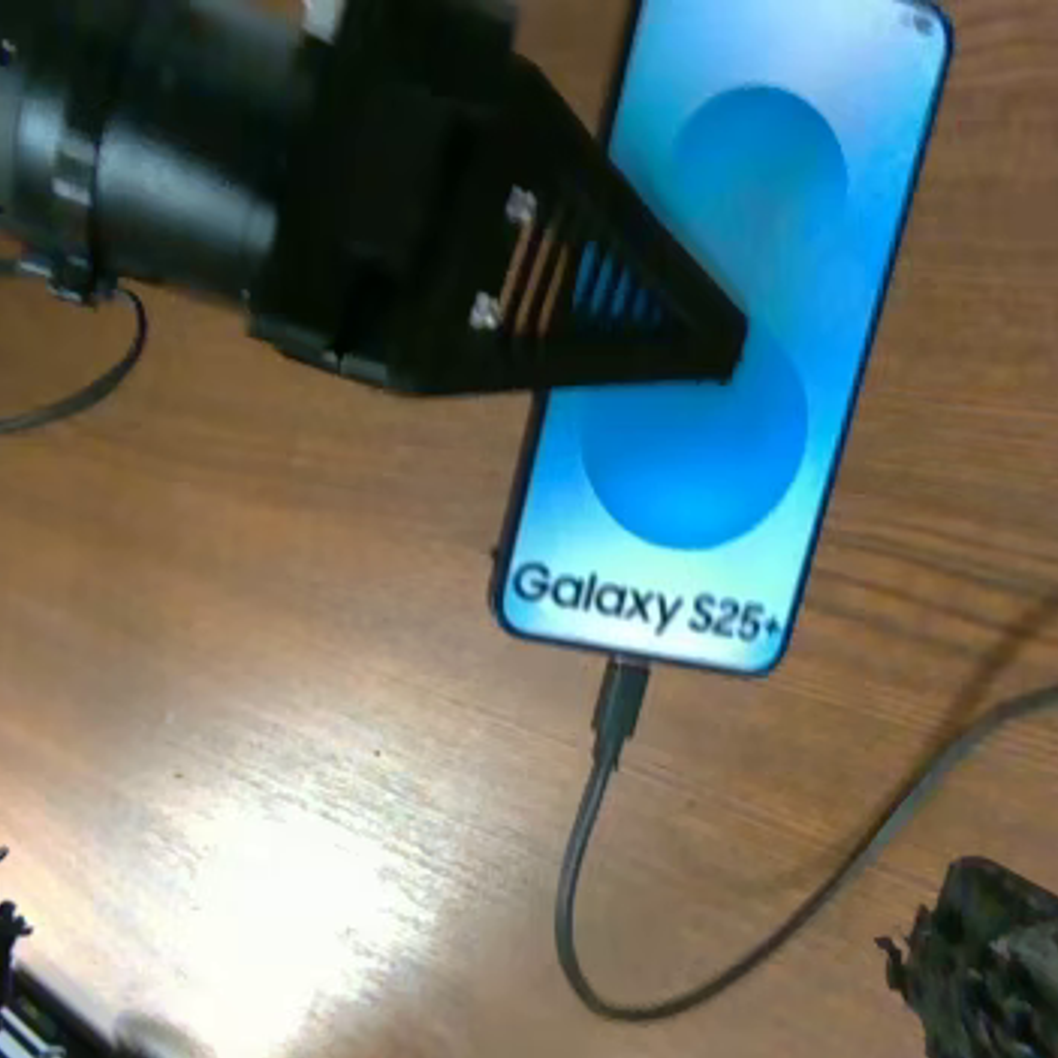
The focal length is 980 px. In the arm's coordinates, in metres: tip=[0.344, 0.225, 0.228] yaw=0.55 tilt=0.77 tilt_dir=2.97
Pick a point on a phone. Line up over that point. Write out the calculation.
Phone: at (776, 100)
Going straight down, the gripper lands at: (951, 695)
Gap right in the image ≈ -0.012 m
Gap up in the image ≈ 0.137 m
Image right, in the arm's axes = (cos(yaw), sin(yaw)) = (cos(0.55), sin(0.55)) = (0.853, 0.523)
Image up, in the arm's axes = (-sin(yaw), cos(yaw)) = (-0.523, 0.853)
Move = gap right × image right + gap up × image up = -0.012 × (0.853, 0.523) + 0.137 × (-0.523, 0.853) = (-0.082, 0.111) m
Target = tip + move = (0.344, 0.225) + (-0.082, 0.111) = (0.262, 0.336) m
Length of the move = √((-0.082)² + 0.111²) = 0.138 m
Already lined up (within 0.02 m)? 0.138 ≥ 0.02, so no
